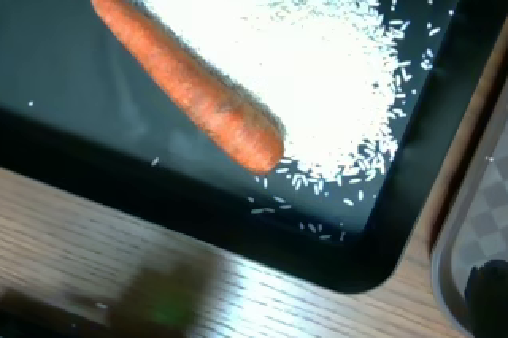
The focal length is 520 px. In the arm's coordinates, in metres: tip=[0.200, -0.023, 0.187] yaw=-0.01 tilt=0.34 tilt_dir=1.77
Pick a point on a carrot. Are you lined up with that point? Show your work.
Carrot: at (237, 124)
Where the gripper would land: (244, 132)
Gap right in the picture ≈ -0.003 m
Gap up in the picture ≈ 0.005 m
Picture right, in the arm's axes = (cos(yaw), sin(yaw)) = (cos(-0.01), sin(-0.01)) = (1.000, -0.010)
Picture up, in the arm's axes = (-sin(yaw), cos(yaw)) = (0.010, 1.000)
Move = gap right * picture right + gap up * picture up = -0.003 * (1.000, -0.010) + 0.005 * (0.010, 1.000) = (-0.003, 0.005) m
Target = tip + move = (0.200, -0.023) + (-0.003, 0.005) = (0.197, -0.018) m
Distance to move = sqrt((-0.003)^2 + 0.005^2) = 0.006 m
Lined up (within 0.02 m)? 0.006 < 0.02, so yes
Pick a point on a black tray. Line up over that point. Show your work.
Black tray: at (3, 81)
Where the gripper would land: (244, 132)
Gap right in the picture ≈ -0.141 m
Gap up in the picture ≈ 0.023 m
Picture right, in the arm's axes = (cos(yaw), sin(yaw)) = (cos(-0.01), sin(-0.01)) = (1.000, -0.010)
Picture up, in the arm's axes = (-sin(yaw), cos(yaw)) = (0.010, 1.000)
Move = gap right * picture right + gap up * picture up = -0.141 * (1.000, -0.010) + 0.023 * (0.010, 1.000) = (-0.141, 0.024) m
Target = tip + move = (0.200, -0.023) + (-0.141, 0.024) = (0.059, 0.001) m
Distance to move = sqrt((-0.141)^2 + 0.024^2) = 0.143 m
Already lined up (within 0.02 m)? 0.143 >= 0.02, so no
